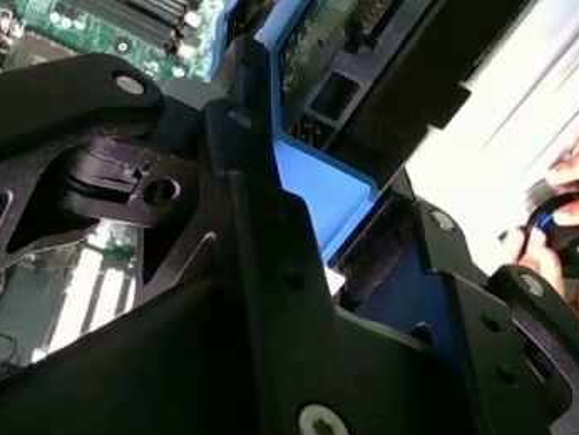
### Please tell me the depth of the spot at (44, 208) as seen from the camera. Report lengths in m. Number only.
0.10

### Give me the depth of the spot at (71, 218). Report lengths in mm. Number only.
106

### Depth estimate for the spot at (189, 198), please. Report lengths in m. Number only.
0.11

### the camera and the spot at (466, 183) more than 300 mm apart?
Yep

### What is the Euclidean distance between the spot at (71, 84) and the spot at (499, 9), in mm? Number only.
77

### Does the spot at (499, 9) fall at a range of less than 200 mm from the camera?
Yep

